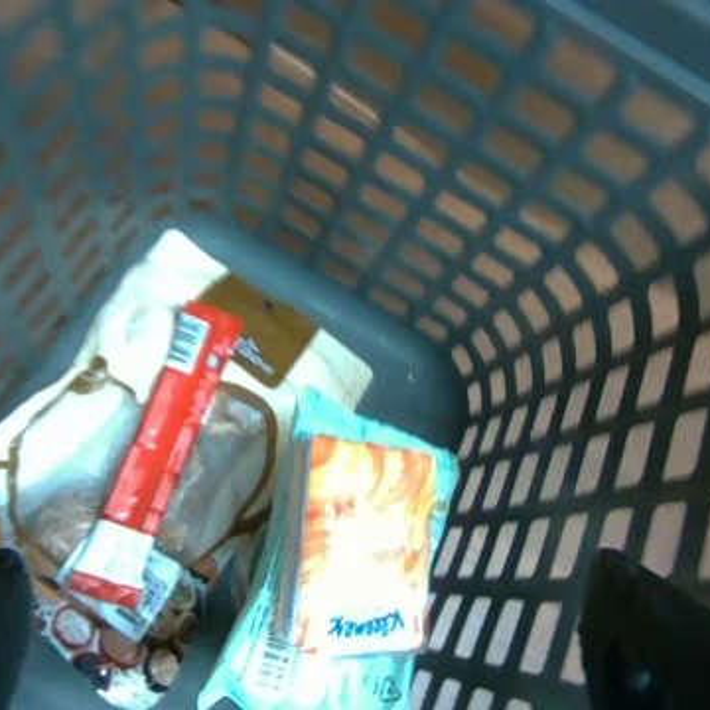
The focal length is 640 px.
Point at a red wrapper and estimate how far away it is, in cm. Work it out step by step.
Position in the image: (107, 561)
Edge pixels: (96, 599), (206, 307)
Span in pixels = √((206 − 96)² + (599 − 307)²) = 312 px
Actual span ≈ 15.8 cm
Depth = focal length × actual span ÷ span in pixels = 640 × 15.8 ÷ 312 = 32.4 cm
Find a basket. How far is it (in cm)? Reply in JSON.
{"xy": [576, 196], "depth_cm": 27.9}
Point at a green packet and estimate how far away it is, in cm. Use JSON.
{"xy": [269, 677], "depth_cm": 23.9}
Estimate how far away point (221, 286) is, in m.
0.390
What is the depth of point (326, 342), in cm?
39.8
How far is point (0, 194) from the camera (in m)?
0.235
